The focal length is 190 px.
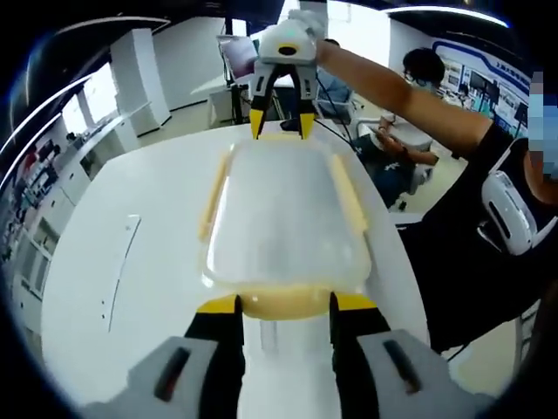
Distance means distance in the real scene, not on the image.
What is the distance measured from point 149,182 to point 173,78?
15.550ft

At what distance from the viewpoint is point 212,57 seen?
3002 millimetres

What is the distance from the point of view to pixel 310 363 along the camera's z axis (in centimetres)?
17.4

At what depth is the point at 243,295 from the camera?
4.19 inches

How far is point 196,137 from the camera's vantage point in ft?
2.02

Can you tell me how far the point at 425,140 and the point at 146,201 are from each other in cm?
121.7

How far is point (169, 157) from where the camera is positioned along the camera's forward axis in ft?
1.77

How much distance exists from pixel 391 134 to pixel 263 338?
1.11 metres

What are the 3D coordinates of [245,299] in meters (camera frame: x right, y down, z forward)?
(-0.024, 0.058, 0.106)

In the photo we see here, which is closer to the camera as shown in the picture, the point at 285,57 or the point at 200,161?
the point at 285,57

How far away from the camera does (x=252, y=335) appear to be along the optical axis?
8.07 inches

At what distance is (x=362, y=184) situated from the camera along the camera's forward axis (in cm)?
39.1

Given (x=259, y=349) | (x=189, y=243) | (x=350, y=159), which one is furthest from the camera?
(x=350, y=159)

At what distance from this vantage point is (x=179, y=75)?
3.11m

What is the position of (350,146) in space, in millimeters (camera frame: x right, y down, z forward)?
(200, -187, 508)

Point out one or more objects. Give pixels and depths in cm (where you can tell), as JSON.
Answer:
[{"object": "white table", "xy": [105, 262]}, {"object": "box", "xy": [283, 219]}, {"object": "seated person", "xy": [393, 175], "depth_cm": 79.6}]

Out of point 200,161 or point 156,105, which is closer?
point 200,161

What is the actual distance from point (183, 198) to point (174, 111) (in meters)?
5.11
